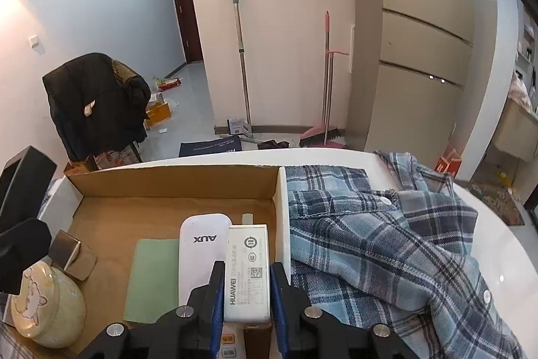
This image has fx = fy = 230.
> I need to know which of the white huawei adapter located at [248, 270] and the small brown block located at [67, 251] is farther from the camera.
The small brown block is the more distant one.
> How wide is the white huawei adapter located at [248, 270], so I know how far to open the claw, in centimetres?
Close to 1.9 cm.
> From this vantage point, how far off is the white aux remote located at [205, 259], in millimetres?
Around 153 mm.
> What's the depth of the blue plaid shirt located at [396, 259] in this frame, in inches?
Roughly 5.2 in.
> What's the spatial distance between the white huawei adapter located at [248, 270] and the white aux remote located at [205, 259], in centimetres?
I get 6.0 cm.
